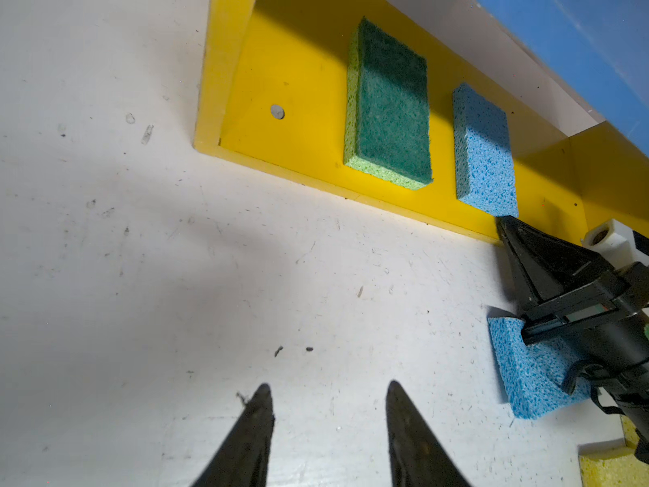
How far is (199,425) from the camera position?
0.451 ft

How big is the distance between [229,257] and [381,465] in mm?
157

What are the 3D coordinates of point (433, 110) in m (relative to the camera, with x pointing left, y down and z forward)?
(-0.105, -0.121, 0.261)

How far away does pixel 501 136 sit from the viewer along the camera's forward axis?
11.32 inches

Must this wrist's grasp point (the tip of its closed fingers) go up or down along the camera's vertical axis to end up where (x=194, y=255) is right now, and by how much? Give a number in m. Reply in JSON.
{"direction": "up", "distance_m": 0.043}

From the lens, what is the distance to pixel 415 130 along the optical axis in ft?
0.70

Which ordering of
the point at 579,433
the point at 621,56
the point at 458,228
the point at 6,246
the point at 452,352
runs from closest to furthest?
the point at 621,56
the point at 6,246
the point at 452,352
the point at 458,228
the point at 579,433

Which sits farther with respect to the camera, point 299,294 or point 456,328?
point 456,328

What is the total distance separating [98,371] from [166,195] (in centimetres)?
8.3

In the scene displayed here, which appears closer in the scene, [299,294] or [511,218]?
[299,294]

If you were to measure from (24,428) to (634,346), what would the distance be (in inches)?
14.15

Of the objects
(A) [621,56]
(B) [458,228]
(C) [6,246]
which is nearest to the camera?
(A) [621,56]

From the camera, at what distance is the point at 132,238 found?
0.458 ft

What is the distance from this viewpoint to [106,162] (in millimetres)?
140

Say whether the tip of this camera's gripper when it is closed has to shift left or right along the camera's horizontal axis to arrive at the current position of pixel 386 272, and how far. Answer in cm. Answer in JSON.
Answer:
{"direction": "right", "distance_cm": 4.7}

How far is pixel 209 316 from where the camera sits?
14.9 cm

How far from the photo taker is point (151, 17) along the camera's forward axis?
0.541 feet

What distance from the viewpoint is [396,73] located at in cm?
21.5

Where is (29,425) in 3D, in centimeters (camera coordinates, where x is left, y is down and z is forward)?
(11.7, 6.8, 11.1)

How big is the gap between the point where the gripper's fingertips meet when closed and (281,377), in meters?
0.07

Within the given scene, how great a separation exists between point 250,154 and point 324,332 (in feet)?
0.37

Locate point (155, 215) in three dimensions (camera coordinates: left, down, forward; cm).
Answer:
(8.9, -1.4, 14.6)

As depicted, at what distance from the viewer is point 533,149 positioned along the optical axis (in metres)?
0.34

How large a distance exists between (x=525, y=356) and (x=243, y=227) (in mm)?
260

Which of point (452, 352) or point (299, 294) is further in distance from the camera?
point (452, 352)

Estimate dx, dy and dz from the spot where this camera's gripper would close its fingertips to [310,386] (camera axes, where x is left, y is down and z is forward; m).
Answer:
(0.009, 0.031, 0.072)

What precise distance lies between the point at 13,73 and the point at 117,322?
12.1 centimetres
